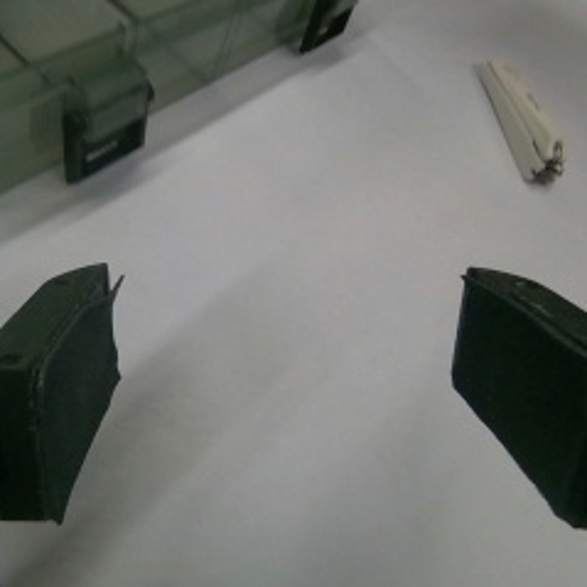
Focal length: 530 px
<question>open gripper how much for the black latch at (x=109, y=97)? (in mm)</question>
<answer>27 mm or so.</answer>
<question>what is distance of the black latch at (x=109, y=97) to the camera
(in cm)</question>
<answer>Depth: 13.4 cm.</answer>
